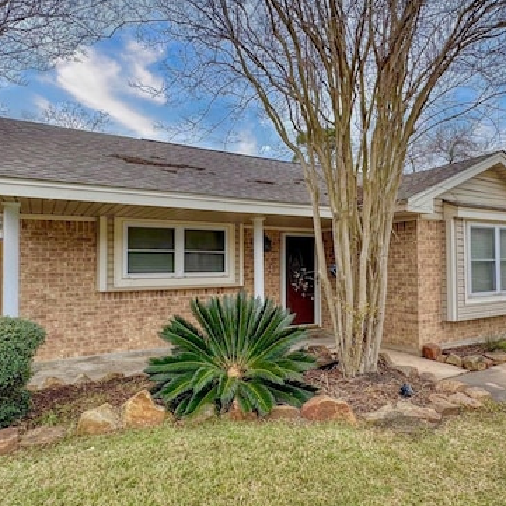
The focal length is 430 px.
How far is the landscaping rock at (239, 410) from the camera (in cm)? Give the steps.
Edge pixels: (232, 402), (256, 419)
Real size ≈ 28.4 cm
Size in the image = √((256 - 232)² + (419 - 402)²) = 29 px
Distance = focal length · real size / size in the image = 430 · 28.4 / 29 = 421.1 cm
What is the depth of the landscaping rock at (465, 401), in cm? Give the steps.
Edge pixels: (450, 394), (479, 407)
Real size ≈ 35.1 cm
Size in the image = √((479 - 450)² + (407 - 394)²) = 32 px
Distance = focal length · real size / size in the image = 430 · 35.1 / 32 = 471.7 cm
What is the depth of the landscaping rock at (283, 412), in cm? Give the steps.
Edge pixels: (266, 416), (300, 416)
Real size ≈ 34.8 cm
Size in the image = 300 - 266 = 34 px
Distance = focal length · real size / size in the image = 430 · 34.8 / 34 = 440.1 cm
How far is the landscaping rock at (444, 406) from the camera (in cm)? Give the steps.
Edge pixels: (429, 396), (459, 411)
Real size ≈ 36.2 cm
Size in the image = √((459 - 429)² + (411 - 396)²) = 34 px
Distance = focal length · real size / size in the image = 430 · 36.2 / 34 = 457.8 cm
